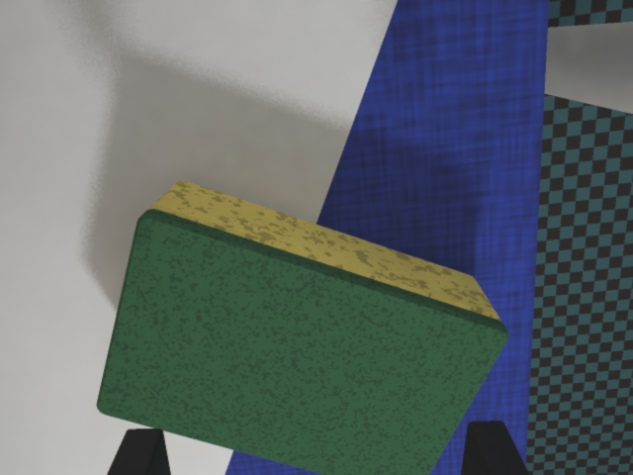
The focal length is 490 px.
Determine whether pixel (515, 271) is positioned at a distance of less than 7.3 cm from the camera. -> No
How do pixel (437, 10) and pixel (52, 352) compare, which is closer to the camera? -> Pixel (437, 10)
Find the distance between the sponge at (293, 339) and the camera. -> 14.4 cm
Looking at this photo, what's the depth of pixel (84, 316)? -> 18.5 cm
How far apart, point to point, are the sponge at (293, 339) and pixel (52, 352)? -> 10.9 cm
